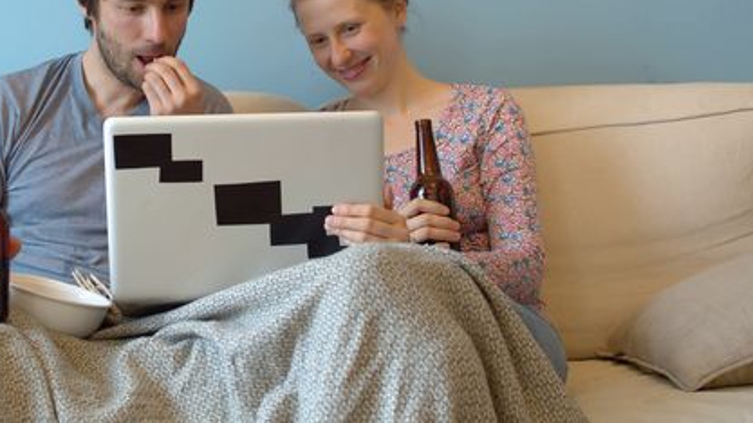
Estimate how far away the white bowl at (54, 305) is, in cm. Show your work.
Edge pixels: (9, 286), (108, 312)
Actual span: about 13.0 cm
Span in pixels = sqrt((108 - 9)^2 + (312 - 286)^2) = 102 px
Focal length: about 1120 px
Distance from the camera = focal length * actual span / span in pixels = 1120 * 13.0 / 102 = 142.7 cm
